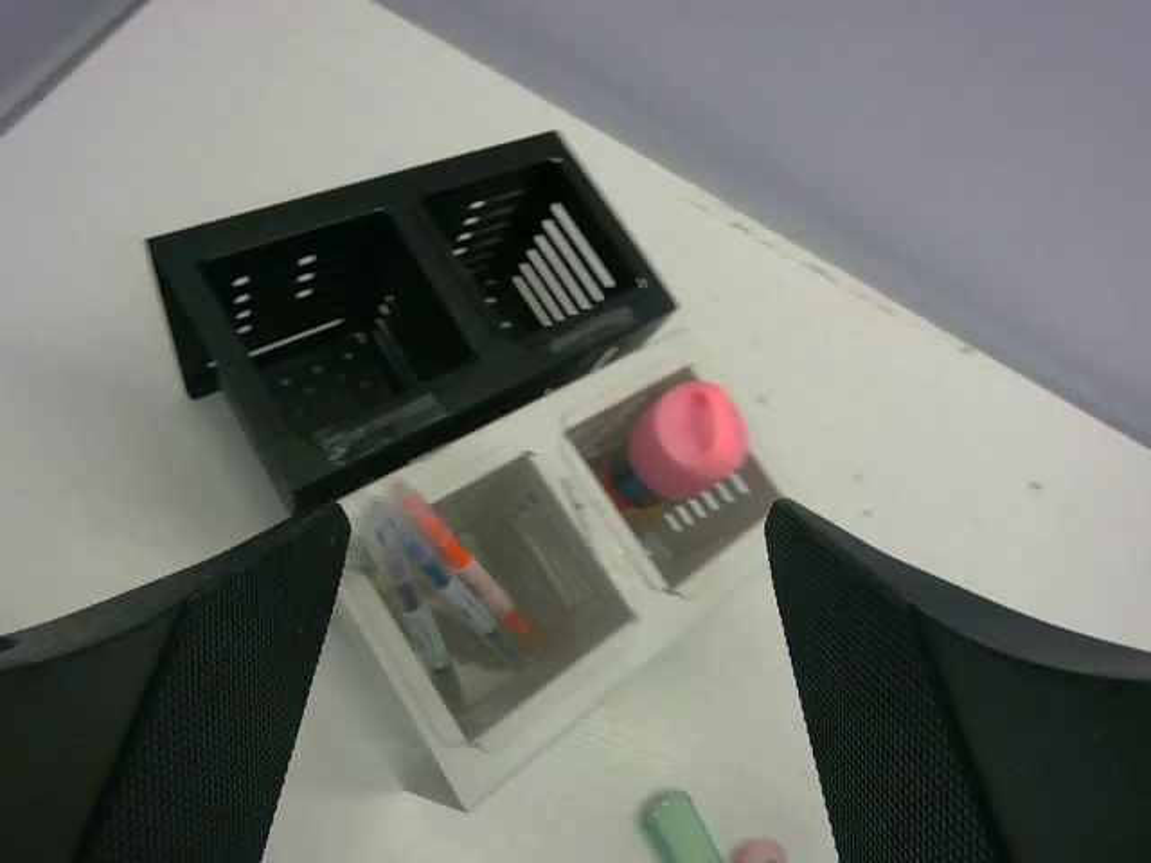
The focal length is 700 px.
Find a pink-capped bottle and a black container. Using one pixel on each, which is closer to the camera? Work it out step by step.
Pink-capped bottle: pixel (687, 437), depth ≈ 27.2 cm
Black container: pixel (396, 306), depth ≈ 31.7 cm
Compare the depths: 27.2 < 31.7
Closer: pink-capped bottle
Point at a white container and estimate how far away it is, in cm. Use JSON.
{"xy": [569, 687], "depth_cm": 23.7}
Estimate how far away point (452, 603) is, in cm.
25.8
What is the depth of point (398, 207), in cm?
28.4
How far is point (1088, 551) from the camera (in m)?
0.566
